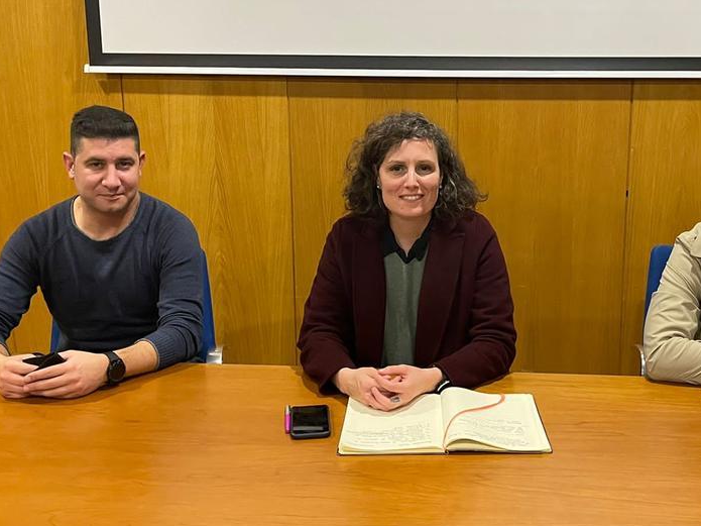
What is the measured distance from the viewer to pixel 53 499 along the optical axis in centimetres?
139

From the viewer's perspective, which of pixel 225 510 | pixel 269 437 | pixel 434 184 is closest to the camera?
pixel 225 510

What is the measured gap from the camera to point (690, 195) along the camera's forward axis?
2.71 metres

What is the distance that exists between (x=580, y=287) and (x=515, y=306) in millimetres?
247

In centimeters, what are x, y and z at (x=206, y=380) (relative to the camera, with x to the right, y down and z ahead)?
(-32, 26, 187)

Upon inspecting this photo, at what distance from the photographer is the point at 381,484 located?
1.38 m

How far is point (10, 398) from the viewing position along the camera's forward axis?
5.90 feet

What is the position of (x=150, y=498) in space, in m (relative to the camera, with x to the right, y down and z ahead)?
(-0.33, 0.39, 1.38)

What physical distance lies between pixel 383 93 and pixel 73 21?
44.6 inches

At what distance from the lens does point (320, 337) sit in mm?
1941

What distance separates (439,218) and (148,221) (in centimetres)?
77

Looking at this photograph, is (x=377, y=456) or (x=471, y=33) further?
(x=471, y=33)

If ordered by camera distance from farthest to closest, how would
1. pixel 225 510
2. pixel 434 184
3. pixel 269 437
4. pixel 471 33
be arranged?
pixel 471 33, pixel 434 184, pixel 269 437, pixel 225 510

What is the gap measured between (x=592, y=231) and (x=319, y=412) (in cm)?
153

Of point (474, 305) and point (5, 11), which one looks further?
point (5, 11)

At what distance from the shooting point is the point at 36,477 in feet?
4.79

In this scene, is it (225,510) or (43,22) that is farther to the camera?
(43,22)

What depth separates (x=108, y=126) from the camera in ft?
6.86

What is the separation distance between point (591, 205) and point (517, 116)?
41 centimetres

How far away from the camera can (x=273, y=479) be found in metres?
1.41

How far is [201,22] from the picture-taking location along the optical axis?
283 cm

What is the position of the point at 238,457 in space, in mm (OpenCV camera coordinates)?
(-200, 353, 1492)

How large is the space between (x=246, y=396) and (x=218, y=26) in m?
1.55
